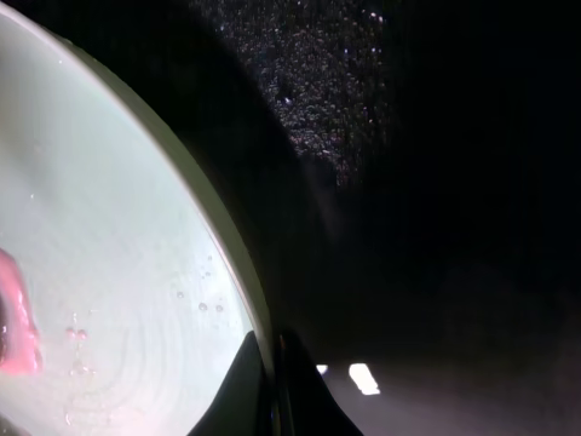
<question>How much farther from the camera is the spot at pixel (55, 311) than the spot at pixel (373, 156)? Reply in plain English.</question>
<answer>Depth difference is 3.9 cm.</answer>
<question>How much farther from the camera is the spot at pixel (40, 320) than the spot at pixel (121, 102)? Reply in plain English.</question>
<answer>Depth difference is 3.4 cm.</answer>
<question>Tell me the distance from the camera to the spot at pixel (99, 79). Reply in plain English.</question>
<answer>Depth: 9.0 cm.</answer>
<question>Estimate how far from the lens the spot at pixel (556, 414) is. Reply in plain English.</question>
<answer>8.7 cm, roughly.</answer>
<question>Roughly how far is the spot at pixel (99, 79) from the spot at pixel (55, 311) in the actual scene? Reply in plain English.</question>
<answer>That's roughly 7.6 cm.</answer>
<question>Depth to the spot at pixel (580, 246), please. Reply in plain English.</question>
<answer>Roughly 7.5 cm from the viewpoint.</answer>
